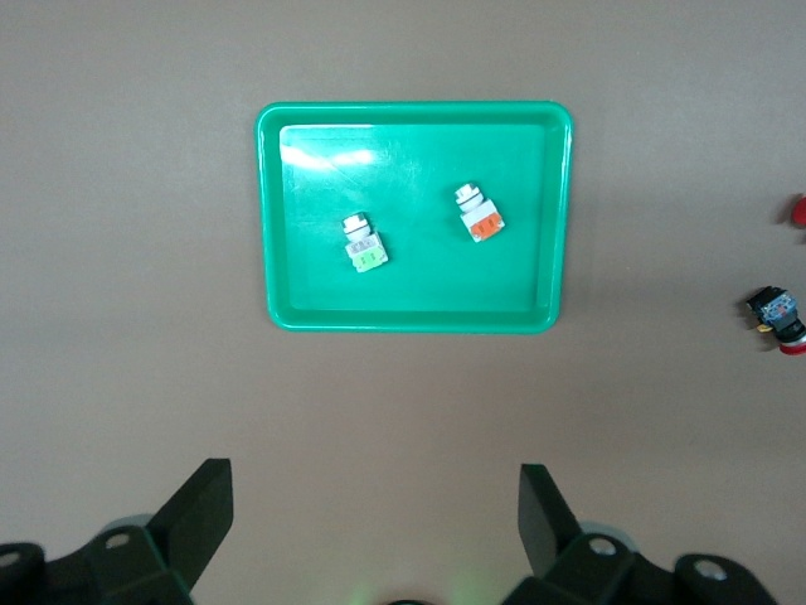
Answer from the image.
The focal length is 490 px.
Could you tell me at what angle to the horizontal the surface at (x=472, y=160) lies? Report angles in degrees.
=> 0
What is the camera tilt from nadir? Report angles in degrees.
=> 15
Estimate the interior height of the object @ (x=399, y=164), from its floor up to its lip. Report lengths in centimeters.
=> 2.3
